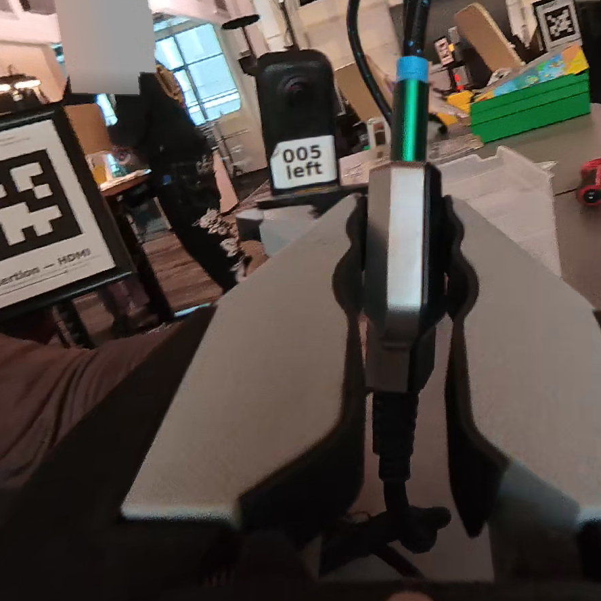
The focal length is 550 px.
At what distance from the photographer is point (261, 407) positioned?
0.263 ft

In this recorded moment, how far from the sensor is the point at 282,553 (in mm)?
63

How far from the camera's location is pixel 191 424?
3.14 inches

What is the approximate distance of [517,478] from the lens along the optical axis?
0.066 metres

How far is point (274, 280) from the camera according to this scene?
0.340 feet
